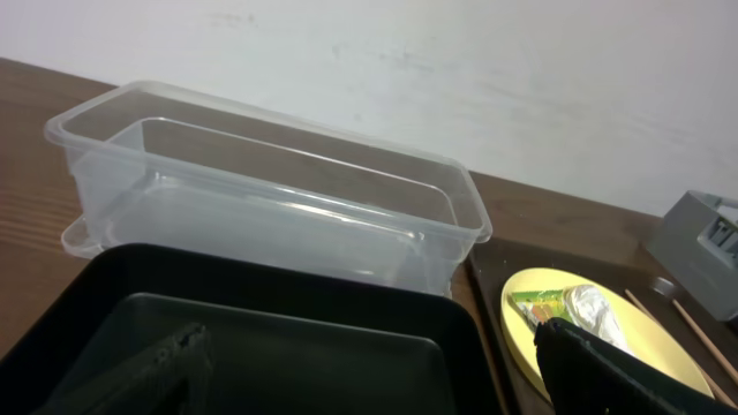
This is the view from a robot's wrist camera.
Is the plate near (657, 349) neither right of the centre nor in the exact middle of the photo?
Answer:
no
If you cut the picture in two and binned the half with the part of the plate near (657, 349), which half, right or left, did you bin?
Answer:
right
